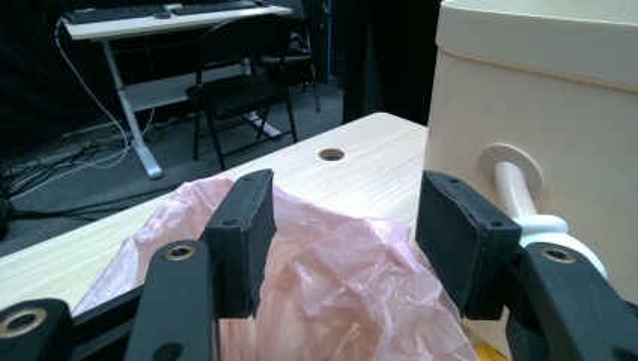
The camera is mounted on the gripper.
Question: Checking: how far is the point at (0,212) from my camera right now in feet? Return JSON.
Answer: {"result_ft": 4.6}

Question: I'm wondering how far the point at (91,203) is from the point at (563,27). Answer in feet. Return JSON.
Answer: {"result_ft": 6.2}

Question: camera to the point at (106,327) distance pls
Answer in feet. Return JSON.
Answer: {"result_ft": 0.2}

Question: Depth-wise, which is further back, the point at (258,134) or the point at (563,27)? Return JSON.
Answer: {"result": "point at (258,134)"}

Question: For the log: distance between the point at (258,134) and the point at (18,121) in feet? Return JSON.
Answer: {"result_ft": 4.2}

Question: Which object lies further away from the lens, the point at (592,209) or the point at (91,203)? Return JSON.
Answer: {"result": "point at (91,203)"}

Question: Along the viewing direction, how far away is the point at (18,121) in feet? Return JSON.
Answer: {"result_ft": 5.8}

